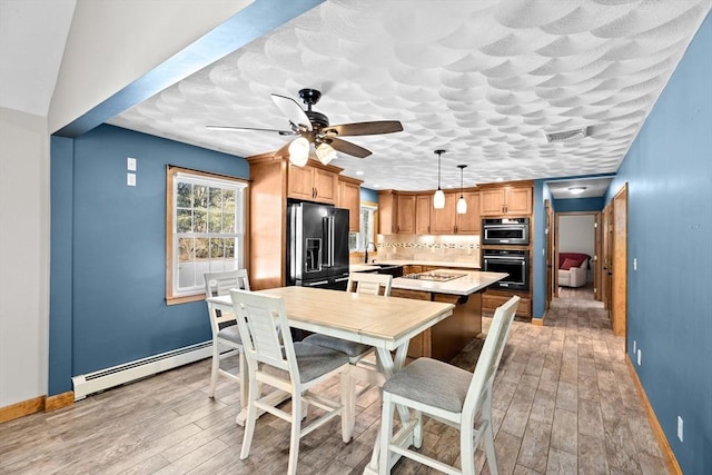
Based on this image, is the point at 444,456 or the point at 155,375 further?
the point at 155,375

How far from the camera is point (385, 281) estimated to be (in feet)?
9.93

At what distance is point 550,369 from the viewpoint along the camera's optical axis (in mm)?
3508

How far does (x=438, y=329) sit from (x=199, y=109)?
3014 mm

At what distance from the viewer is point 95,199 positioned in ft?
9.68

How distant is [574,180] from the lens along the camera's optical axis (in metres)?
5.41

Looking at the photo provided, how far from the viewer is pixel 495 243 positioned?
231 inches

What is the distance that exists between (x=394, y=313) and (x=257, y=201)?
9.01 feet

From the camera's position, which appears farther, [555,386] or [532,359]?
[532,359]

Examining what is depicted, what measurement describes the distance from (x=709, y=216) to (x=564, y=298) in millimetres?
7227

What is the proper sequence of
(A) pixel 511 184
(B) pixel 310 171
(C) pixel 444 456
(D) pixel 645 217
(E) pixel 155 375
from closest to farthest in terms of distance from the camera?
1. (C) pixel 444 456
2. (D) pixel 645 217
3. (E) pixel 155 375
4. (B) pixel 310 171
5. (A) pixel 511 184

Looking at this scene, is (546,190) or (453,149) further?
(546,190)

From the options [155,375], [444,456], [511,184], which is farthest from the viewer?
[511,184]

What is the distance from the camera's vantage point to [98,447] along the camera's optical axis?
2.17m

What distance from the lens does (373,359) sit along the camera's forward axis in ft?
9.16

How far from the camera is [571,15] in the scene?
1.51 meters

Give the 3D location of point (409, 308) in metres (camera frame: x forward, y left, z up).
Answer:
(2.25, -0.36, -0.48)

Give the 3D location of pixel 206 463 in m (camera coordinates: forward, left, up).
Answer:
(2.01, 0.90, -1.36)

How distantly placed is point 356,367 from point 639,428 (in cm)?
214

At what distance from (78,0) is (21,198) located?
59.3 inches

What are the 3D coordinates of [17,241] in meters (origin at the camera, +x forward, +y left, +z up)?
(2.54, 2.58, -0.03)

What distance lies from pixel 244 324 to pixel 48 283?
75.9 inches

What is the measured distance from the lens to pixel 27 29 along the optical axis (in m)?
2.26
